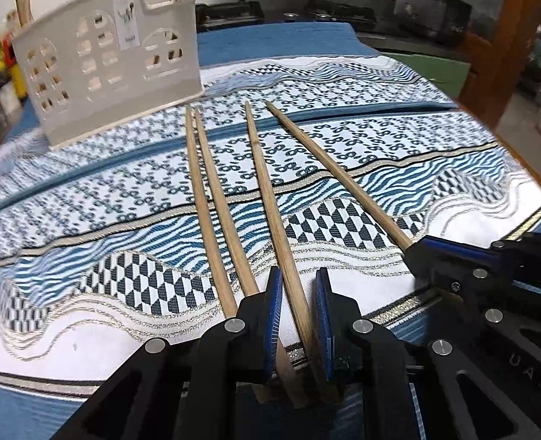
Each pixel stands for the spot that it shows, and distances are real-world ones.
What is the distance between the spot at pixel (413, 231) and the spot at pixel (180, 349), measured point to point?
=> about 142 millimeters
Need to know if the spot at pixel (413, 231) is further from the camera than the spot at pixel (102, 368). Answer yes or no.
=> yes
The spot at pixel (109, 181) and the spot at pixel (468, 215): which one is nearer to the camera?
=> the spot at pixel (468, 215)
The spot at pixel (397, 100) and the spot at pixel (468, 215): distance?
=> about 158 millimeters
